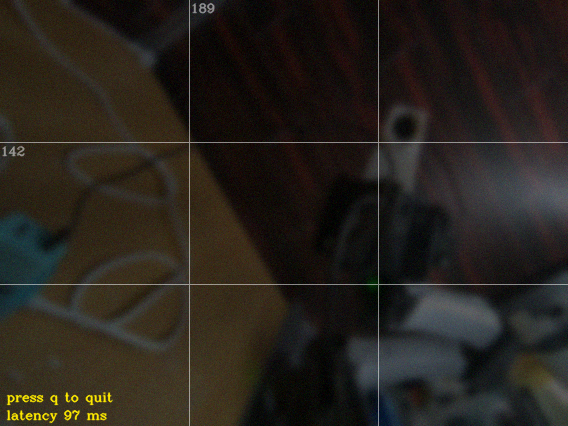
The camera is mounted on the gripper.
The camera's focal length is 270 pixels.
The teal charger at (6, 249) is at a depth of 20.7 cm.
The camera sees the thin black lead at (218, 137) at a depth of 74.1 cm.
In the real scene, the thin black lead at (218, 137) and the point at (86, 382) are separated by 57.5 cm, point to point.
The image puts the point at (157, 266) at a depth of 40.7 cm.
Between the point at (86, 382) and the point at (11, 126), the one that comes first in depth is the point at (86, 382).
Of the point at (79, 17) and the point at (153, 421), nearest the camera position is the point at (153, 421).
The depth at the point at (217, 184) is 70.6 cm.
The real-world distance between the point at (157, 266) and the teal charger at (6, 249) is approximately 20.6 cm.
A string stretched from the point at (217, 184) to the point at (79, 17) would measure 37.7 cm.
